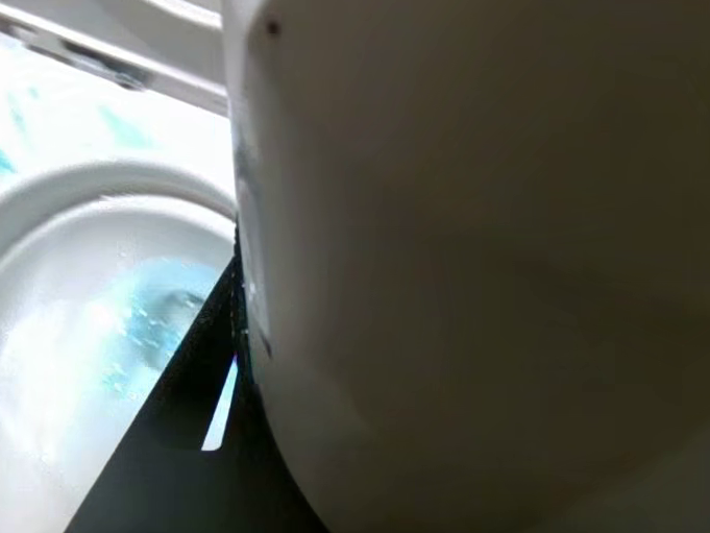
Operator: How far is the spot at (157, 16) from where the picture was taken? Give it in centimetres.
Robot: ~41.6 cm.
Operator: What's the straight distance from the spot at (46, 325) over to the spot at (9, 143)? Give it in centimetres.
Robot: ~17.1 cm.
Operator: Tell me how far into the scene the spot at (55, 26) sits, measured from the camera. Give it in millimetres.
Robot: ~468 mm.
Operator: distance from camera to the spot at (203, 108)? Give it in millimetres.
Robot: ~503 mm.
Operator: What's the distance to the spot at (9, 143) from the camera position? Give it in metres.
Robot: ~0.491 m.
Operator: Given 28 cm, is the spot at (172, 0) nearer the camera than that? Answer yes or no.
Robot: No.
